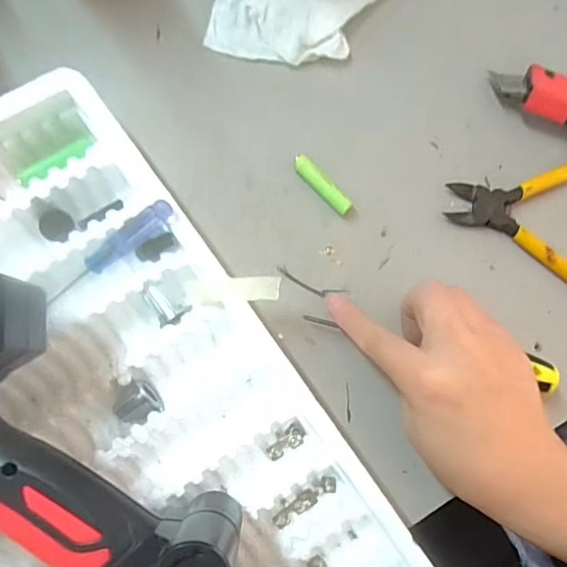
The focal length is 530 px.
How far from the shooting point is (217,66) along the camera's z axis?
0.354 metres

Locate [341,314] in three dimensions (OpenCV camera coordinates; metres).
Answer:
(0.034, 0.018, 0.301)

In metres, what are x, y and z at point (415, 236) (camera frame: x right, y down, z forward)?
(0.085, -0.028, 0.333)

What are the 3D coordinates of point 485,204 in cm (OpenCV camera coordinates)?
(13.0, -4.9, 33.3)

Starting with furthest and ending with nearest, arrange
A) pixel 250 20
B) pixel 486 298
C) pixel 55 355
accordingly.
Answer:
pixel 250 20 > pixel 486 298 > pixel 55 355

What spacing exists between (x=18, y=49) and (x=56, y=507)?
26.3 centimetres

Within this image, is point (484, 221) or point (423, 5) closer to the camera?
point (484, 221)

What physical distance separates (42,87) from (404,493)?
0.291 m

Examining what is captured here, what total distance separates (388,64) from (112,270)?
21.4cm

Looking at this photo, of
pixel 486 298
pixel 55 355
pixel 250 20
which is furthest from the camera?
pixel 250 20

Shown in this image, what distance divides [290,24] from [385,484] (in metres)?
0.283

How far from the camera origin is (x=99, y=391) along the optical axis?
0.281m

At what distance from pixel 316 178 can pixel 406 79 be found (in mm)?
94

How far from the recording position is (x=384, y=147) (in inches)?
13.70

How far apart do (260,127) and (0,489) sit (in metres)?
0.241

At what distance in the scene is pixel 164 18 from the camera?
36.0cm

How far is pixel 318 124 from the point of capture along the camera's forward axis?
1.145 ft

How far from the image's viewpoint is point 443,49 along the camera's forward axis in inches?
14.22

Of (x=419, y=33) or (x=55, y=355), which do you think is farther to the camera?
(x=419, y=33)

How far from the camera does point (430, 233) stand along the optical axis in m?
0.333

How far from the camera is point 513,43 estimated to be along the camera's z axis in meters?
0.364

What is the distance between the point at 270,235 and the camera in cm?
33.2

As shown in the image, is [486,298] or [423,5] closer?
[486,298]
